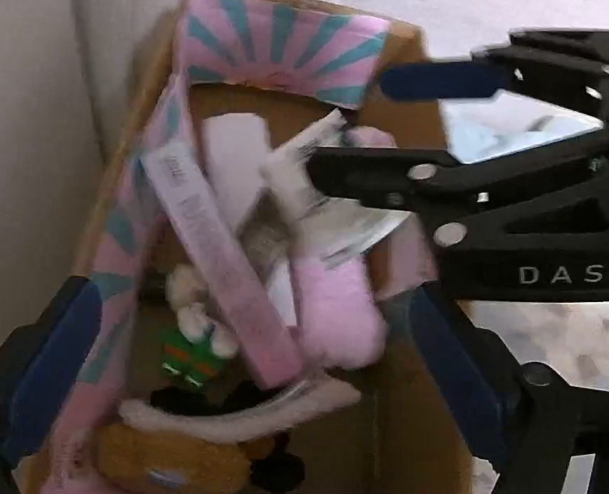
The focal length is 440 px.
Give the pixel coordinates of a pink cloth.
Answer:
[339, 308]

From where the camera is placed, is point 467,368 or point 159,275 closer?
point 467,368

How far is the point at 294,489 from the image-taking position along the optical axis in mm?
229

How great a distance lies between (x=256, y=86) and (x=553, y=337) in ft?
1.058

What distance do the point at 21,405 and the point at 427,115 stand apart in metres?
0.260

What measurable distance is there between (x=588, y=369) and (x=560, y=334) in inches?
1.83

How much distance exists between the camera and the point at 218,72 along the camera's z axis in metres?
0.319

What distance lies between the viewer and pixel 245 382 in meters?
0.236

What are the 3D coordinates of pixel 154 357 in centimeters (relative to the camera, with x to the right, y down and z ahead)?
(-8.5, 6.6, 24.0)

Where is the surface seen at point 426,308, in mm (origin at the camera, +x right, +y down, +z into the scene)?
(30, 16, 106)

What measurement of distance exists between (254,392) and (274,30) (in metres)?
0.244

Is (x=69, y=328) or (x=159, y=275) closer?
(x=69, y=328)

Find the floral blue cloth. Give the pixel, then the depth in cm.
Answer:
(570, 337), 32.3 cm

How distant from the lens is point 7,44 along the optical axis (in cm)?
18.5

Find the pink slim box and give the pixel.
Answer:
(221, 273)

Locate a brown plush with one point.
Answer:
[171,468]

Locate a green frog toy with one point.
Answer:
[193,355]

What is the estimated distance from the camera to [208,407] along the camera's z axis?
222 mm

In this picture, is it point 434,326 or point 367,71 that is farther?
point 367,71

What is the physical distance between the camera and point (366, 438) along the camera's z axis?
0.252m

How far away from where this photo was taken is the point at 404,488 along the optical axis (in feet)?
0.690

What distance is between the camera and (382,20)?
0.279 meters
